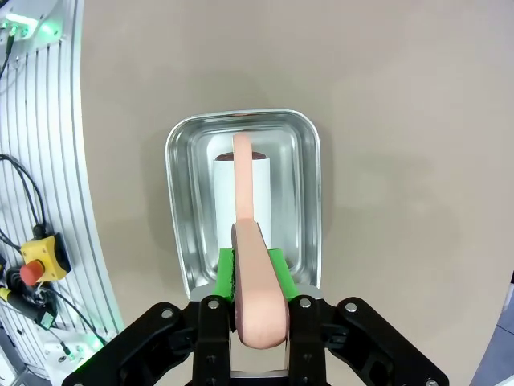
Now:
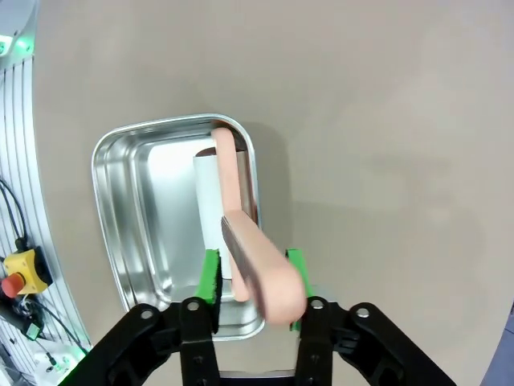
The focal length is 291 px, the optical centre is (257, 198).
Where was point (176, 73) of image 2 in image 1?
[238, 70]
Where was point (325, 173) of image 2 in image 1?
[364, 166]
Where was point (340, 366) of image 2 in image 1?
hidden
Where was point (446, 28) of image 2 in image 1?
[464, 49]
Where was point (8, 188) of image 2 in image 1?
[26, 173]
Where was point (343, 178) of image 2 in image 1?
[378, 172]
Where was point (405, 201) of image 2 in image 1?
[426, 193]
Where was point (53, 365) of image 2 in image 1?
[67, 354]
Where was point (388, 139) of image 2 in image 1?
[414, 140]
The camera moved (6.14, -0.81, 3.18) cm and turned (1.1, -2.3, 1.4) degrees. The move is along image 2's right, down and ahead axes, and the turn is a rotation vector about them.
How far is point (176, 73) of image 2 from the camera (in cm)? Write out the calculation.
Same point in image 1: (238, 70)
Lens distortion: too large to triangulate
Depth ≈ 23.8 cm
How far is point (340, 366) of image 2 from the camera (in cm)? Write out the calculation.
Same point in image 1: hidden, so can't triangulate
Depth ≈ 29.7 cm
